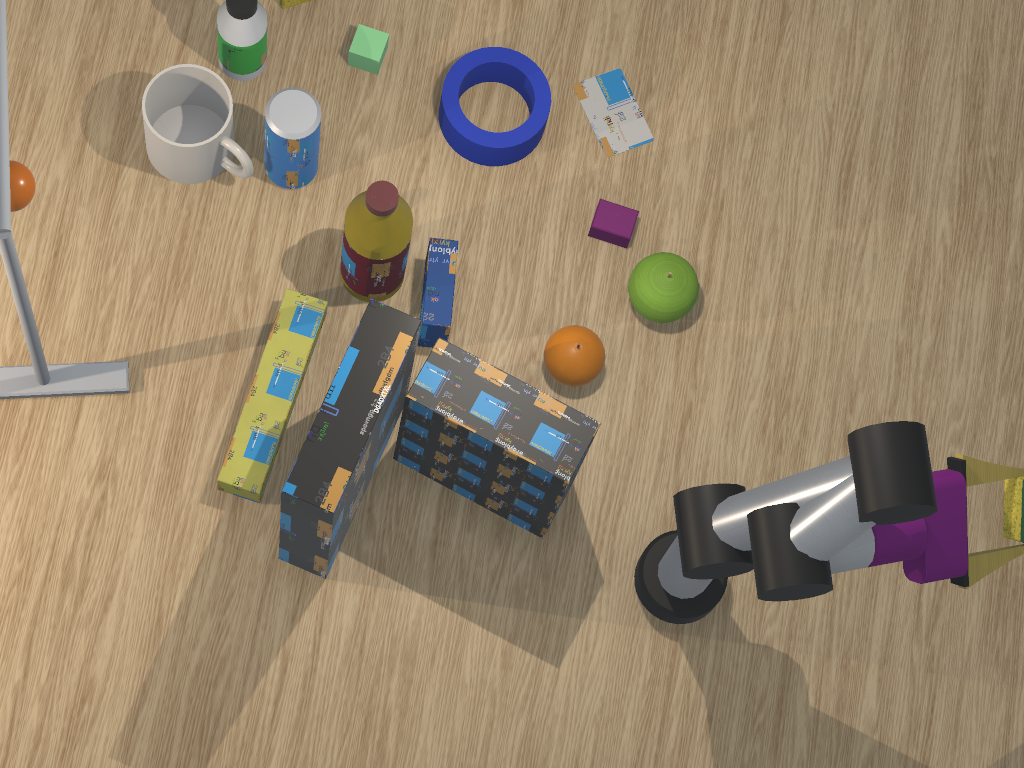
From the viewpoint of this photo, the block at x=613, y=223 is 2.4 meters away.
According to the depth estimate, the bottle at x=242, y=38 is 2.4 meters from the camera.
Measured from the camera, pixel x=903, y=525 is 2.1 meters away.
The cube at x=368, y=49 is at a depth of 2.5 meters.
